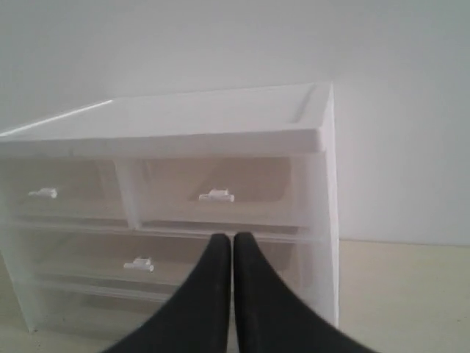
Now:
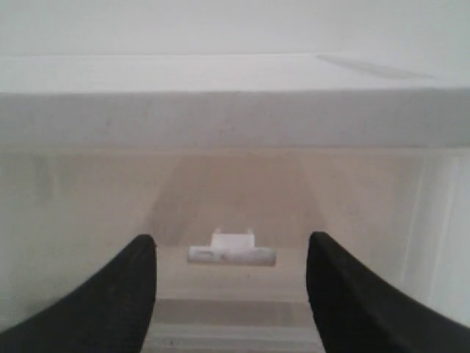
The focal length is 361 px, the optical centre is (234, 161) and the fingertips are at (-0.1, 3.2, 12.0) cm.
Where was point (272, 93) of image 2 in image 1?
[221, 132]
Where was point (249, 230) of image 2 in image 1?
[226, 187]
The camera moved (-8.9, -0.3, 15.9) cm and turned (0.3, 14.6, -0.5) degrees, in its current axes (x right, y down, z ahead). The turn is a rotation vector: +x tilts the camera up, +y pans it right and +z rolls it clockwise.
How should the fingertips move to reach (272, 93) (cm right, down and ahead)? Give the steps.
In image 1: (221, 132)
Lens distortion: small
Without the rotation = (221, 132) rotated by (-0.3, -14.6, 0.5) degrees = (126, 132)
Disparity in x = 126 - 272 = -146 px
Pixels from centre = 126 - 234 = -108 px
Depth = (focal length * move right - pixels from centre * move ahead) / disparity = (361 * (-8.9) - (-108) * 15.9) / (-146) = (-3212.9 - (-1717.2)) / (-146) = -1495.7 / (-146) = 10.2 cm
Right of the camera = (x - centre x) * depth / focal length = (272 - 234) * 10.2 / 361 = 1.1 cm
Down from the camera = (y - centre y) * depth / focal length = (93 - 161) * 10.2 / 361 = -1.9 cm
From the fingertips = (right, down, depth) - fingertips = (1.1, -1.9, 10.2) - (-0.1, 3.2, 12.0) = (1.2, -5.1, -1.8) cm
Would the fingertips close on that exact spot? no
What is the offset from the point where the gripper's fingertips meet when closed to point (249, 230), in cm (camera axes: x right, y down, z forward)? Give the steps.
In image 1: (226, 187)
Lens distortion: small
Without the rotation = (226, 187) rotated by (-0.3, -14.6, 0.5) degrees = (131, 189)
Disparity in x = 131 - 249 = -118 px
Pixels from centre = 131 - 234 = -103 px
Depth = (focal length * move right - pixels from centre * move ahead) / disparity = (361 * (-8.9) - (-103) * 15.9) / (-118) = (-3212.9 - (-1637.7)) / (-118) = -1575.2 / (-118) = 13.3 cm
Right of the camera = (x - centre x) * depth / focal length = (249 - 234) * 13.3 / 361 = 0.6 cm
Down from the camera = (y - centre y) * depth / focal length = (230 - 161) * 13.3 / 361 = 2.5 cm
From the fingertips = (right, down, depth) - fingertips = (0.6, 2.5, 13.3) - (-0.1, 3.2, 12.0) = (0.7, -0.7, 1.3) cm
Would the fingertips close on that exact spot? maybe
